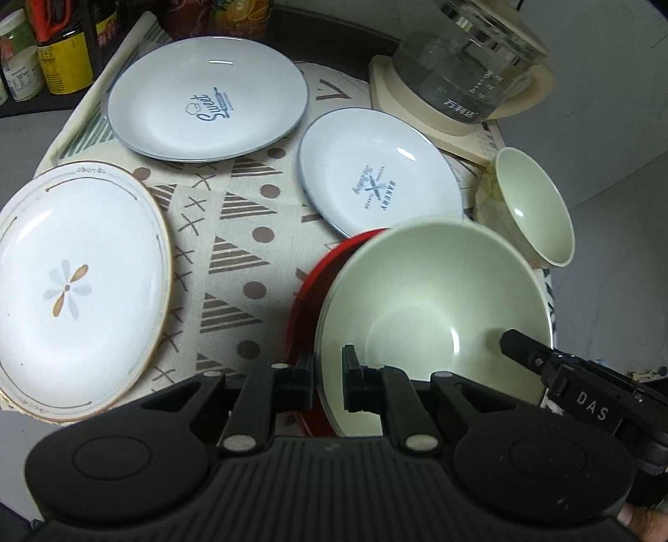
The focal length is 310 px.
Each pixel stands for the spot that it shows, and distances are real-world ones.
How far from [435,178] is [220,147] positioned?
0.22m

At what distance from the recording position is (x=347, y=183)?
0.944 feet

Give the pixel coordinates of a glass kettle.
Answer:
(468, 62)

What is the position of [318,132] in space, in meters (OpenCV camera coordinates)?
(-0.011, -0.136, 0.267)

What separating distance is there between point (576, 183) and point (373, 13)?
72.0 centimetres

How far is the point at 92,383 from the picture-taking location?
164 mm

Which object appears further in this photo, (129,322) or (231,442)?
(129,322)

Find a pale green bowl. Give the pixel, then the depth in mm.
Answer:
[435,309], 206 mm

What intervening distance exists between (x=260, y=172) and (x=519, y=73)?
301 mm

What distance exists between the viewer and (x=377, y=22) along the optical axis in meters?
0.34

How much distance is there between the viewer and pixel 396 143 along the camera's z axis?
311mm

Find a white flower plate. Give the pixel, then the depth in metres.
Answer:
[79,267], 0.185 metres

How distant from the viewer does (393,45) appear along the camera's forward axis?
0.36 metres

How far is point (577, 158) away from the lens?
54.9 cm

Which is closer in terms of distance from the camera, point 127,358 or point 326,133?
point 127,358

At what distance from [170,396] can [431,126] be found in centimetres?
37.1

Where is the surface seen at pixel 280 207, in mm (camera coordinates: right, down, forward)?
(-43, -61, 260)

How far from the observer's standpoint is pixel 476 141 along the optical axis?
35.8 cm

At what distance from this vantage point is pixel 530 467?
44mm

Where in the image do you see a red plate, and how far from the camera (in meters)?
(304, 304), 0.166 meters

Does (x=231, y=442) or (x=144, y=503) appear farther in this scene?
(x=231, y=442)
